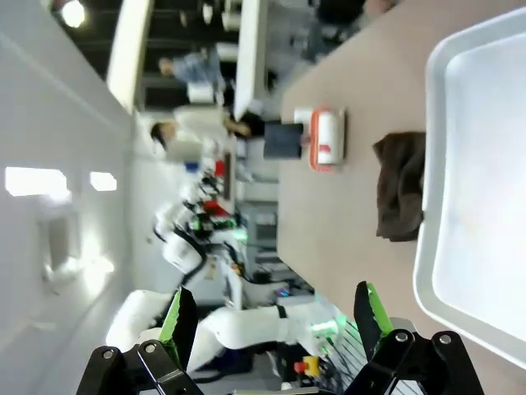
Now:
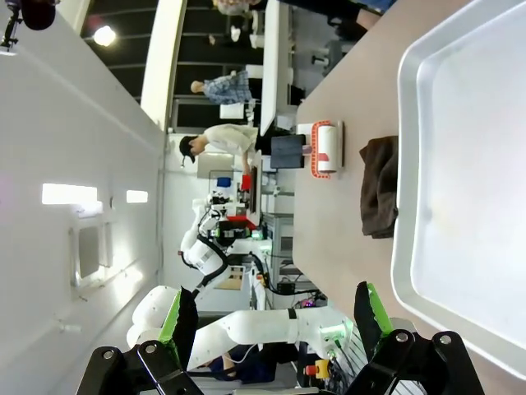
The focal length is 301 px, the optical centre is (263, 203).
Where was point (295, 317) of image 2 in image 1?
[285, 316]
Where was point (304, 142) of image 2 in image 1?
[302, 132]
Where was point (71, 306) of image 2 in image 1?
[44, 302]
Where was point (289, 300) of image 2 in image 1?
[265, 290]
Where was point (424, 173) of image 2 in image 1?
[453, 175]
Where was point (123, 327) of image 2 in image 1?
[97, 319]
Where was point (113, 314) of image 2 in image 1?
[86, 307]
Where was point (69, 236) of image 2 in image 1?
[38, 228]
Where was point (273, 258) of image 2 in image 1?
[248, 248]
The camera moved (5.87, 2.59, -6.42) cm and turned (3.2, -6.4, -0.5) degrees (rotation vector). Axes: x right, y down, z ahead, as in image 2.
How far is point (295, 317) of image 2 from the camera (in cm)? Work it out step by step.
Same point in image 1: (285, 316)
Lens distortion: too large to triangulate
Depth ≈ 90.2 cm
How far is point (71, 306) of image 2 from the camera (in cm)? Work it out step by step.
Same point in image 1: (44, 302)
Lens distortion: too large to triangulate
Depth ≈ 224.1 cm
